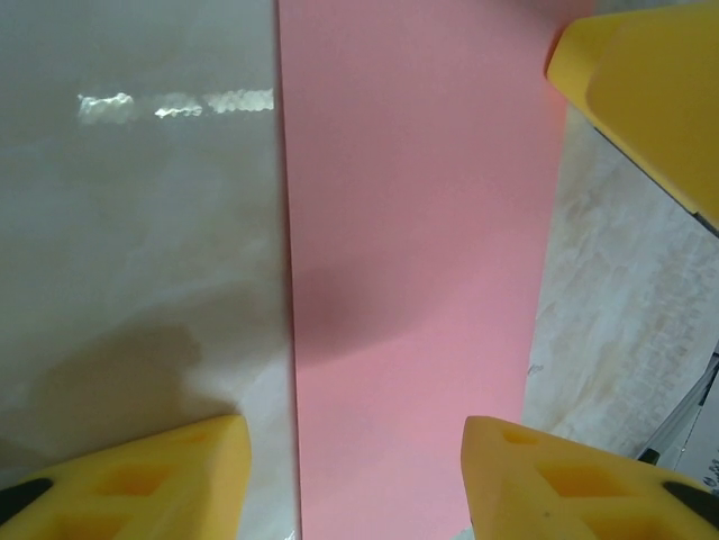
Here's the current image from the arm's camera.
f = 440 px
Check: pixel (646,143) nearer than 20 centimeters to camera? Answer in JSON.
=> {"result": true}
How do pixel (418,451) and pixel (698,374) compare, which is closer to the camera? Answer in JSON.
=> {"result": "pixel (418,451)"}
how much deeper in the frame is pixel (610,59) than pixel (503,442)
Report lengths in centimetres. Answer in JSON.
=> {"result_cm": 2.5}
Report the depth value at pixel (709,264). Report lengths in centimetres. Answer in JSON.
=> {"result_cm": 33.0}
